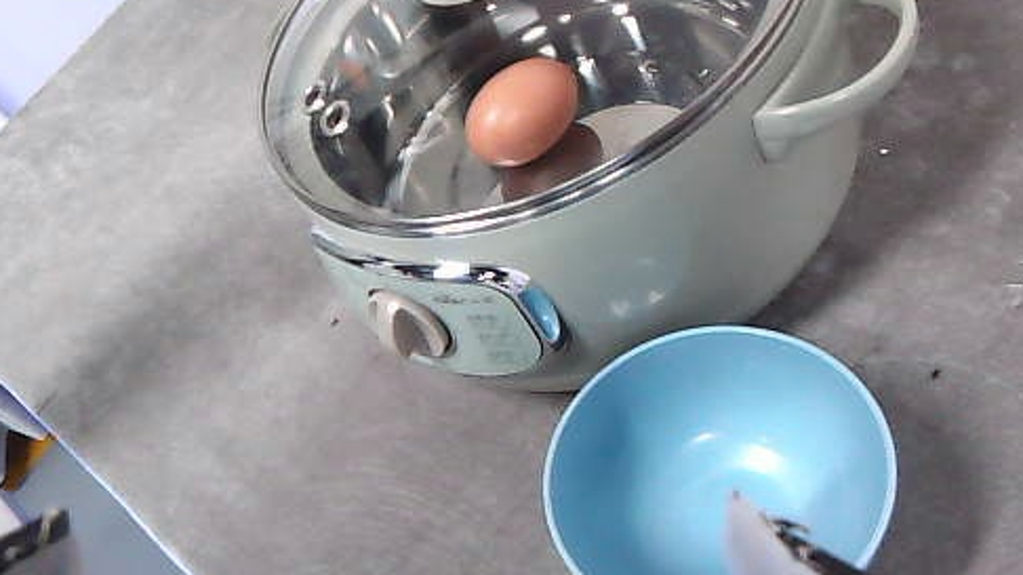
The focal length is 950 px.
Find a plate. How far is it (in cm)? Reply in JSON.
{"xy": [716, 474], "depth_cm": 38.1}
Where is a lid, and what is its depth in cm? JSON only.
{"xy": [565, 22], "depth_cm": 47.9}
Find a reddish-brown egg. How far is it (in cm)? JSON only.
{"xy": [523, 108], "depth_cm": 43.7}
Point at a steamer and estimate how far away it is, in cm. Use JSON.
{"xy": [607, 253], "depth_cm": 34.4}
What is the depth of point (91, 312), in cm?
64.2
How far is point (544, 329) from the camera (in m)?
0.365
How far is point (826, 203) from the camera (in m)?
0.382
